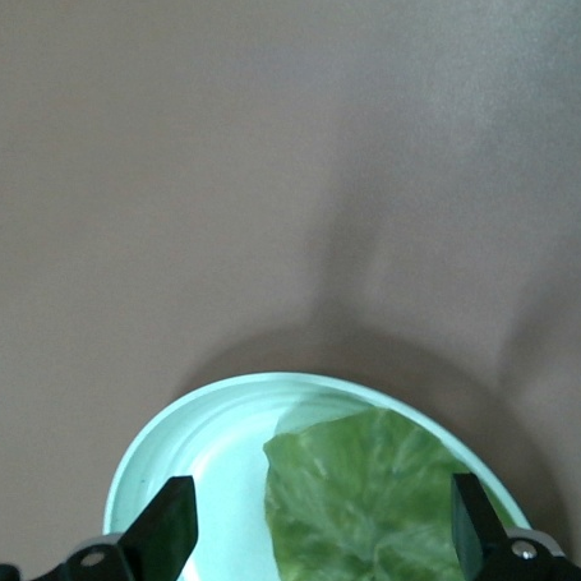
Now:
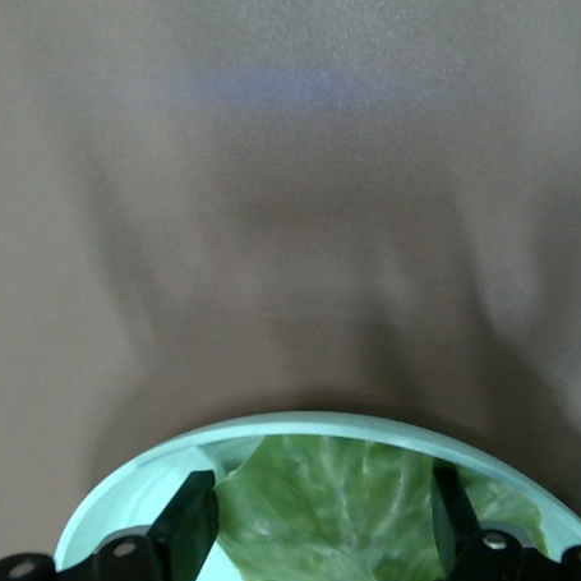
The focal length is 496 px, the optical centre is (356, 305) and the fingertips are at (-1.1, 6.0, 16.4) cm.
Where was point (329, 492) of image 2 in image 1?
[386, 472]
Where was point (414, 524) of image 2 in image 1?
[430, 522]
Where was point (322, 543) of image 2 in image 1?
[358, 506]
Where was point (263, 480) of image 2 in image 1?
[349, 437]
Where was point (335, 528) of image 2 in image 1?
[373, 501]
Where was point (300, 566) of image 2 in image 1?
[333, 513]
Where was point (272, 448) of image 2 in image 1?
[365, 420]
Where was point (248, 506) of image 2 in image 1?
[326, 448]
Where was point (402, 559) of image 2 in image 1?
[406, 551]
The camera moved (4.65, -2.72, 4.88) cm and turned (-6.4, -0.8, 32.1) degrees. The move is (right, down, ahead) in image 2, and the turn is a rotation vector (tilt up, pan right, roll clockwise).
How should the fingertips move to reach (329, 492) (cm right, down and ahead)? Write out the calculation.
Same point in image 1: (386, 472)
Lens distortion: small
Corrected for the turn = (386, 472) rotated by (6.4, 0.8, -32.1) degrees = (459, 374)
Parallax in x = 459 - 329 = 130 px
Pixels from centre = 459 - 356 = 103 px
Depth = (focal length * move right - pixels from centre * move ahead) / parallax = (496 * 4.65 - 103 * 4.88) / 130 = (2306.4 - 502.64) / 130 = 1803.76 / 130 = 13.9 cm
Right of the camera = (x - centre x) * depth / focal length = (329 - 356) * 13.9 / 496 = -0.8 cm
Down from the camera = (y - centre y) * depth / focal length = (492 - 305) * 13.9 / 496 = 5.2 cm
Offset = (right, down, depth) - fingertips = (-0.8, 5.2, 13.9) - (-1.1, 6.0, 16.4) = (0.3, -0.8, -2.5) cm
Would the fingertips close on that exact spot? maybe
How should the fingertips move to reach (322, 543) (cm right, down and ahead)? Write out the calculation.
Same point in image 1: (358, 506)
Lens distortion: small
Corrected for the turn = (358, 506) rotated by (6.4, 0.8, -32.1) degrees = (453, 415)
Parallax in x = 453 - 322 = 131 px
Pixels from centre = 453 - 356 = 97 px
Depth = (focal length * move right - pixels from centre * move ahead) / parallax = (496 * 4.65 - 97 * 4.88) / 131 = (2306.4 - 473.36) / 131 = 1833.04 / 131 = 14.0 cm
Right of the camera = (x - centre x) * depth / focal length = (322 - 356) * 14.0 / 496 = -1.0 cm
Down from the camera = (y - centre y) * depth / focal length = (543 - 305) * 14.0 / 496 = 6.7 cm
Offset = (right, down, depth) - fingertips = (-1.0, 6.7, 14.0) - (-1.1, 6.0, 16.4) = (0.1, 0.7, -2.4) cm
Would the fingertips close on that exact spot? yes
